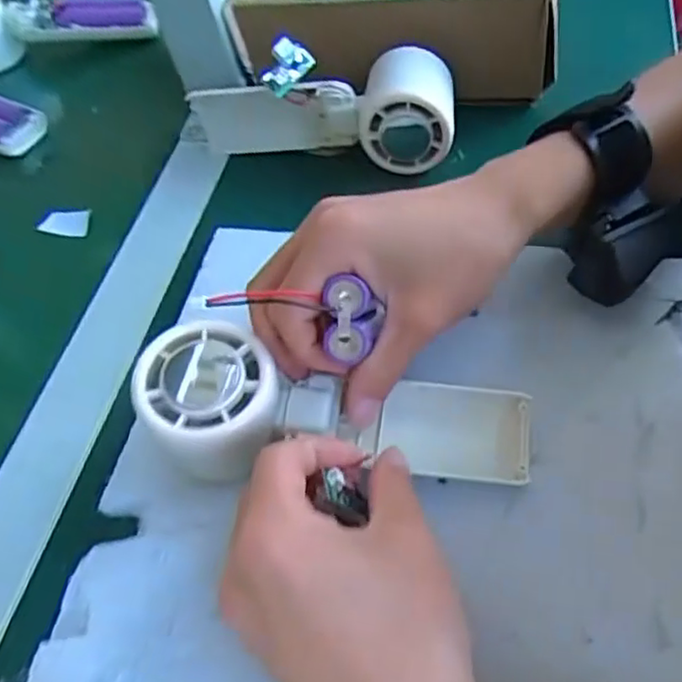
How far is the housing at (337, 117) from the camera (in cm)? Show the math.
Endpoints: (208, 141), (454, 87)
Physical span ≈ 15.8 cm
Span in pixels = √((454 - 208)² + (141 - 87)²) = 252 px
Focal length ≈ 650 px
Distance = focal length × physical span / span in pixels = 650 × 15.8 / 252 = 40.8 cm
